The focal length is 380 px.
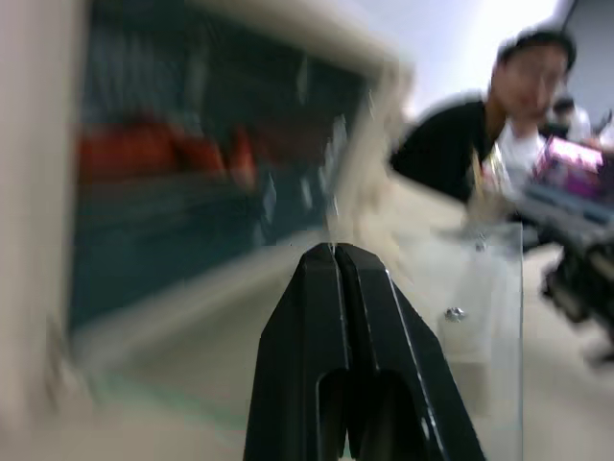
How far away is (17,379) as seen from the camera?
13.3 cm

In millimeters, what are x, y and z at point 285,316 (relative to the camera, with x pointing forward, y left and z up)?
(68, 4, -15)

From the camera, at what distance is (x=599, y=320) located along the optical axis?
236mm

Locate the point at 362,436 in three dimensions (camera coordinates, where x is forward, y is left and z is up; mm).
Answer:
(62, -9, -34)

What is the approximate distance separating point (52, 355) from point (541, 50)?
1190 millimetres

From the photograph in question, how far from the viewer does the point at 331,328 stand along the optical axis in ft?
0.205

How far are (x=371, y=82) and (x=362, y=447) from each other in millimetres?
289

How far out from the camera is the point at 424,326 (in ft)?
0.216

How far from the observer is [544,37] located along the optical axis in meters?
0.962

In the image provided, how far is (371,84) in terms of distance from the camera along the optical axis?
30.5cm

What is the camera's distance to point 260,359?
6.3cm

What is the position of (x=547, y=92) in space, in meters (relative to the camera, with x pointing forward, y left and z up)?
(0.971, -0.624, 0.362)

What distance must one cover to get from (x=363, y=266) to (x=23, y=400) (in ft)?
0.465

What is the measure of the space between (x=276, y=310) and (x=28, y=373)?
119 millimetres

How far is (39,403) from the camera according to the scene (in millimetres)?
140

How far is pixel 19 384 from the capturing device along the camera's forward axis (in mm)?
134
